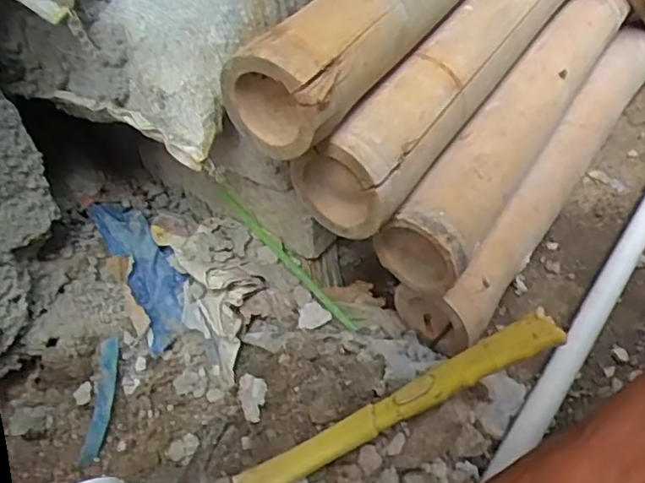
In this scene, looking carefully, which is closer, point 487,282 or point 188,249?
point 487,282

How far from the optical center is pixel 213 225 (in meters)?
0.57

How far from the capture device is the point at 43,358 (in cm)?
51.2

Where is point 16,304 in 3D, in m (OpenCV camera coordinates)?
(-0.233, 0.048, 0.490)

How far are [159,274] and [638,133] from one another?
0.56 meters

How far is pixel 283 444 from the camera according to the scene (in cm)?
45.2

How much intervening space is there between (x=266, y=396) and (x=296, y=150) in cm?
20.4

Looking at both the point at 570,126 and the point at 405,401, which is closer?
the point at 405,401

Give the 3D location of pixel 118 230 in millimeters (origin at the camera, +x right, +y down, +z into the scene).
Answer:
(-174, -9, 549)

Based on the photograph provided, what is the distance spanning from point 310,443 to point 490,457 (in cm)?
13.1

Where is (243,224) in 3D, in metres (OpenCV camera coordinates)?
(-0.070, -0.015, 0.567)

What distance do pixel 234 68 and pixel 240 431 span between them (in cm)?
26.6

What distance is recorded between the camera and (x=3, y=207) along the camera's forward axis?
0.46 meters

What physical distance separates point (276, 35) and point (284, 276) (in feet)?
0.78

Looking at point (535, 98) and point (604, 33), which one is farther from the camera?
point (604, 33)

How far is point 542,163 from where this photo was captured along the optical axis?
55.1 cm

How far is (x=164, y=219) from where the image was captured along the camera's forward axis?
0.56 metres

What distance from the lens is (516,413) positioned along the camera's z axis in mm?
471

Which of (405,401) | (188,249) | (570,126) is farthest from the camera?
(570,126)

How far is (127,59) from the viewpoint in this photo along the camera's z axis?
16.24 inches

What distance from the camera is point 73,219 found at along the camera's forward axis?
1.805ft

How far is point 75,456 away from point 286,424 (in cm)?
17.6

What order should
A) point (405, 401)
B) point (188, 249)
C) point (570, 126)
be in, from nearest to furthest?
point (405, 401) < point (188, 249) < point (570, 126)
